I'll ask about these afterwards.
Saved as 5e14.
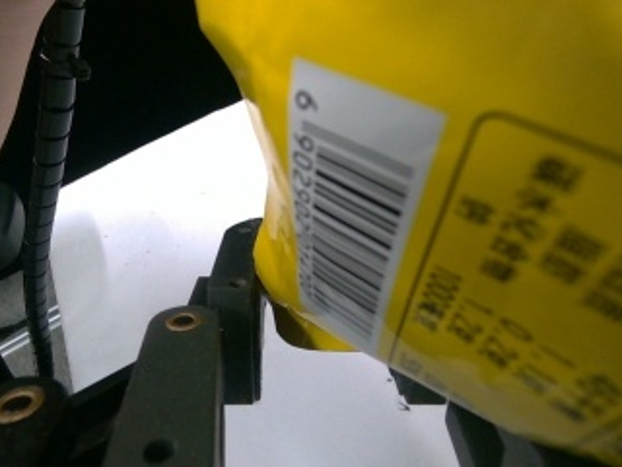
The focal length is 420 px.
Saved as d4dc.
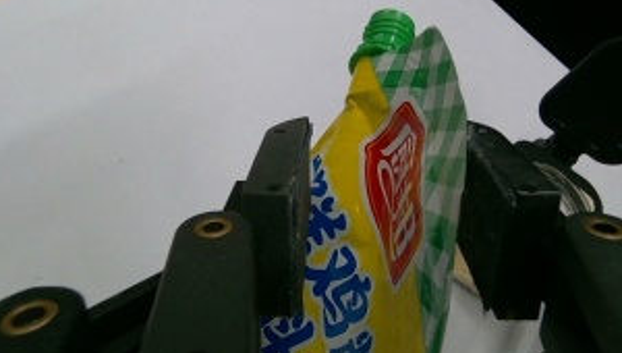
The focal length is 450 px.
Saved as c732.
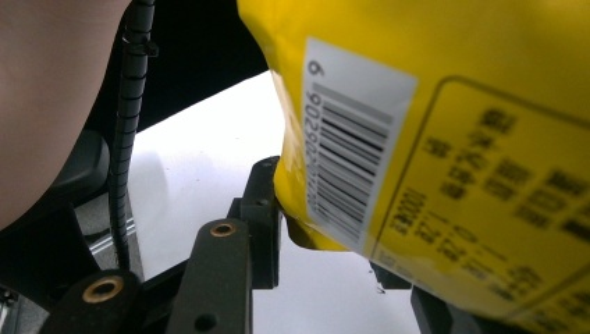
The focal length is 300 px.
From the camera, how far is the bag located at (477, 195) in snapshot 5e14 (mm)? roughly 43 millimeters
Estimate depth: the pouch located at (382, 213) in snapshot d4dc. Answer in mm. roughly 101 millimeters
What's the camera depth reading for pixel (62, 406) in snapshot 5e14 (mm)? roughly 61 millimeters
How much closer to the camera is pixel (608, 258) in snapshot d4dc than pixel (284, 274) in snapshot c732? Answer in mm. 142 millimeters
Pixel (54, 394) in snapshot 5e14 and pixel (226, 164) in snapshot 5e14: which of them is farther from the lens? pixel (226, 164) in snapshot 5e14
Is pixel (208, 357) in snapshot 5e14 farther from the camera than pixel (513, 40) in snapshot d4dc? no
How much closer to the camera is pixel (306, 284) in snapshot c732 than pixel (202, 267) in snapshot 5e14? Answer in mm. 66 millimeters
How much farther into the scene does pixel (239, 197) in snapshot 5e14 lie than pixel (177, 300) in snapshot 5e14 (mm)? roughly 52 millimeters
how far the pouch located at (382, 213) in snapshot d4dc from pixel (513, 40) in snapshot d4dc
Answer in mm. roughly 461 millimeters
